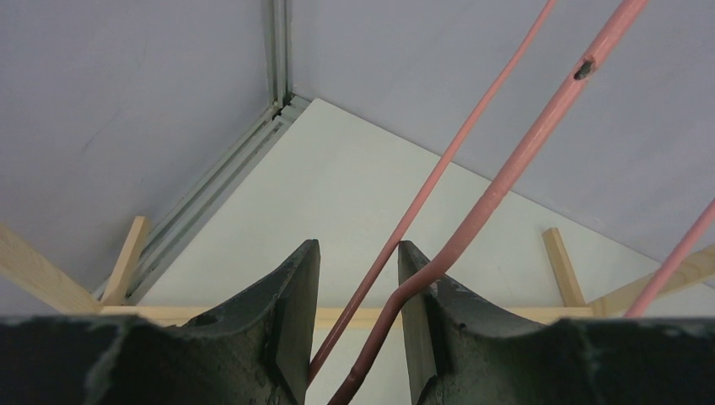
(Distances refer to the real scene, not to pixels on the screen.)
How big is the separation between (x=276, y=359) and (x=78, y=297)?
377 mm

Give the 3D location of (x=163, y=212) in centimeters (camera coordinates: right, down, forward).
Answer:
(-28.5, 1.2, 51.8)

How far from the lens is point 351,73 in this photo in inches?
22.94

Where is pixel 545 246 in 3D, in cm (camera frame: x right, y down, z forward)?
(28.1, 6.6, 55.8)

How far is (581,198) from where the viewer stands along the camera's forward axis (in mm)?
559

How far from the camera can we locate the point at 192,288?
1.466ft

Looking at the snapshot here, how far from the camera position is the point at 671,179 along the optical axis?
0.476 metres

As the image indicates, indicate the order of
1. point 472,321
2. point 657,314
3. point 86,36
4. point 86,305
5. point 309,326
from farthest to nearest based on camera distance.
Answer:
point 657,314
point 86,305
point 86,36
point 309,326
point 472,321

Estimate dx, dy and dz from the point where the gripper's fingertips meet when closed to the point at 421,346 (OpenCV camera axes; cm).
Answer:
(1.7, 1.7, -5.8)

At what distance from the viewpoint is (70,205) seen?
0.379m

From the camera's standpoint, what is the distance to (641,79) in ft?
1.343

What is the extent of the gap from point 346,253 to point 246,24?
13.70 inches

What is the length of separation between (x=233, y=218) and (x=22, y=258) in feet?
0.809

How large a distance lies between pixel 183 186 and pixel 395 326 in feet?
1.205

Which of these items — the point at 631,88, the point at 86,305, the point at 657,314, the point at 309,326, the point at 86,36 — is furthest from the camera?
the point at 657,314

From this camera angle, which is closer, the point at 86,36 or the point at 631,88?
the point at 86,36

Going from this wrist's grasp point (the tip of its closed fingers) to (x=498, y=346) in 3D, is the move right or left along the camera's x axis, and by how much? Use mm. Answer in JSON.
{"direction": "right", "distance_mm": 18}

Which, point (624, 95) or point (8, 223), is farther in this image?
point (624, 95)

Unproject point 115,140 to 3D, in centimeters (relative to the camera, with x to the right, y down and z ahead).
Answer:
(-26.9, -6.9, 39.3)

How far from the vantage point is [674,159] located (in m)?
0.456

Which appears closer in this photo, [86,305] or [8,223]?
[8,223]

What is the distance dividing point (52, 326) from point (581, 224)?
68.0cm

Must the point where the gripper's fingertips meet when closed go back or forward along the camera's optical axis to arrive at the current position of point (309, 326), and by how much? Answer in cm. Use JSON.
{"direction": "back", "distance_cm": 3.3}

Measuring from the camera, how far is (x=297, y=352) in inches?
3.72

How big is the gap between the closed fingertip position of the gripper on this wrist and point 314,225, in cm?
37.5

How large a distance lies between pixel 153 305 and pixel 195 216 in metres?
0.130

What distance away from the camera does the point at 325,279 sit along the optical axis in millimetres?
478
